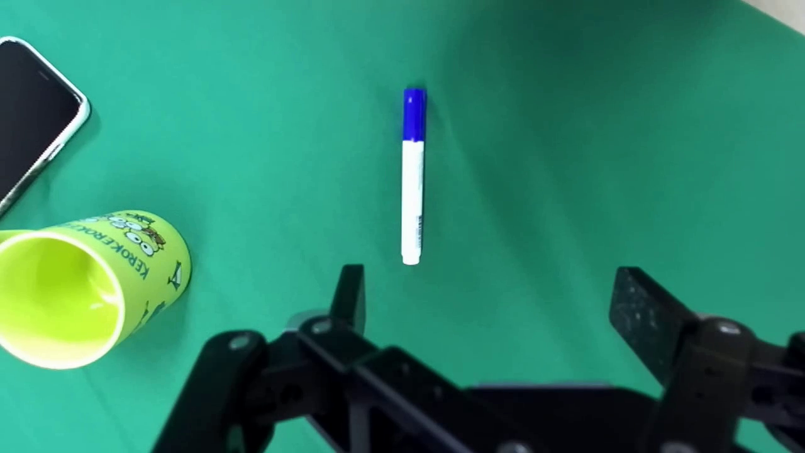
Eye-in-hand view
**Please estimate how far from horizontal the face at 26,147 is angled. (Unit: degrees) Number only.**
1

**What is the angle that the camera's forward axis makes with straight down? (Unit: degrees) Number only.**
11

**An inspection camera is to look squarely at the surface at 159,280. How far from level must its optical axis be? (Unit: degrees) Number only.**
1

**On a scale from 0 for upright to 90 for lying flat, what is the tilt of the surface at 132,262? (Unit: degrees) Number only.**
0

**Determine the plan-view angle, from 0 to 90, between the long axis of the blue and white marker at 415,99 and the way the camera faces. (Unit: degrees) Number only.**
5

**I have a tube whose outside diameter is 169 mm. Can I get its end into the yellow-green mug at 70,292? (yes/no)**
no

